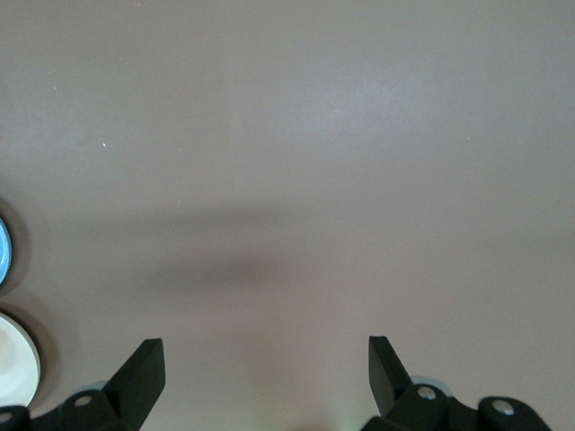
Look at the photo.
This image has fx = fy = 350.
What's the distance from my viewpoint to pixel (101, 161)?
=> 54.3 cm
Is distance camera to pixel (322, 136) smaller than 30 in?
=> yep
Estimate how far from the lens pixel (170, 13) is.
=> 50.0 cm
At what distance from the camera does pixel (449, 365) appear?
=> 60.0 cm
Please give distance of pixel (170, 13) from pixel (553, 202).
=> 65.0 cm
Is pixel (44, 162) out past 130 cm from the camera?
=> nope
